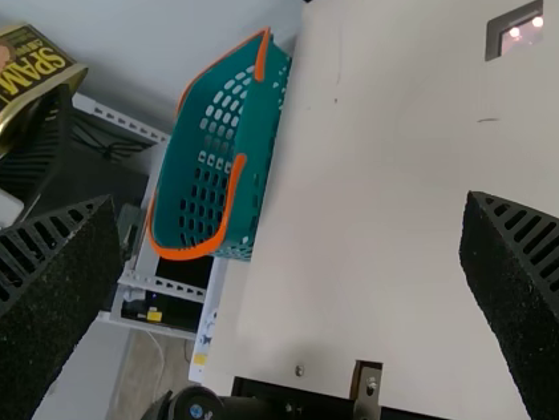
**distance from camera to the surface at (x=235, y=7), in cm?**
Somewhere near 103.0 cm.

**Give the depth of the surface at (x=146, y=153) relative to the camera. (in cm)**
About 152.9 cm from the camera.

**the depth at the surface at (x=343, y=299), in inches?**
Somewhere near 23.0 in.

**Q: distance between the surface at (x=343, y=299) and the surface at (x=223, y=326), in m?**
approx 0.350 m

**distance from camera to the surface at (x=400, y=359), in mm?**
About 494 mm.

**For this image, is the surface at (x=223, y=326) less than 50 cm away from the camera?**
no

